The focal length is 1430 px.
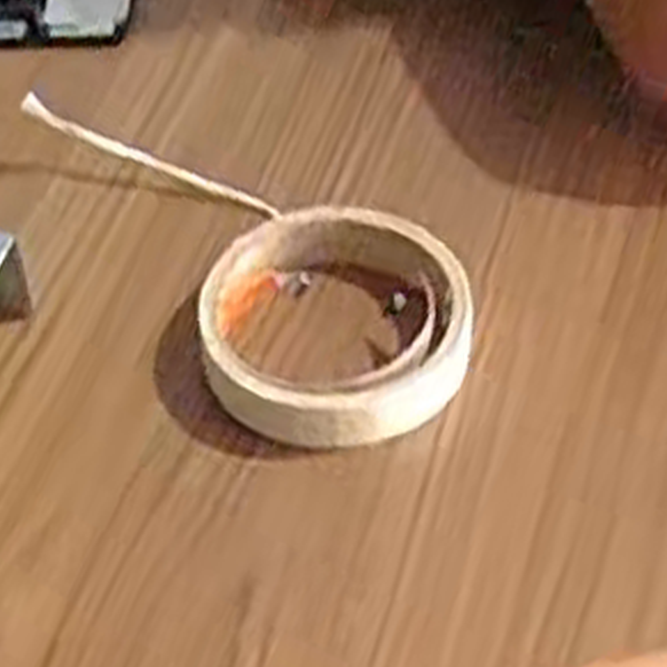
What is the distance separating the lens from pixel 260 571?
0.42 m

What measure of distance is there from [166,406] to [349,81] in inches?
6.43

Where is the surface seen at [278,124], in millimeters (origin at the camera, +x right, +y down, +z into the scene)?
(-22, -83, 580)

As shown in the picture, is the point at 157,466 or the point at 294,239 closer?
the point at 157,466

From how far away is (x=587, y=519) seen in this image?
1.386 ft

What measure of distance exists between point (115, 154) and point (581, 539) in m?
0.23

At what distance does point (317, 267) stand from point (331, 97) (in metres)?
0.09

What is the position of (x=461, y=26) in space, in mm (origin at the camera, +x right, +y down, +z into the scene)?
(54, -131, 633)

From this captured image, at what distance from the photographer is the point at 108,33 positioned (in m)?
0.60

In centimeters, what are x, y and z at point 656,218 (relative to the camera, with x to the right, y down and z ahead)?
(11.6, -4.1, 53.4)

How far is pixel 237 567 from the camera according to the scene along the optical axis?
1.383 feet

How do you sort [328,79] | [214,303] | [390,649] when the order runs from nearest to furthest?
[390,649] < [214,303] < [328,79]

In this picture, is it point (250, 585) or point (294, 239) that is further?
point (294, 239)

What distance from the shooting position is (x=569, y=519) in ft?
1.39

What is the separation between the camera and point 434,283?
47.2 cm

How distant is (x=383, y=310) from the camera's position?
0.49m

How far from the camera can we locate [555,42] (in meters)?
0.59

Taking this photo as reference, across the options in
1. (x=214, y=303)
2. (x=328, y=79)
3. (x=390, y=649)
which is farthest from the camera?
(x=328, y=79)

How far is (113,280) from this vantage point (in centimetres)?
50.0

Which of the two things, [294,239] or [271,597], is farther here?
[294,239]

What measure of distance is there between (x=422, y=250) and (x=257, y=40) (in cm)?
13.5

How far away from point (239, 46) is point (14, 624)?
0.26 meters
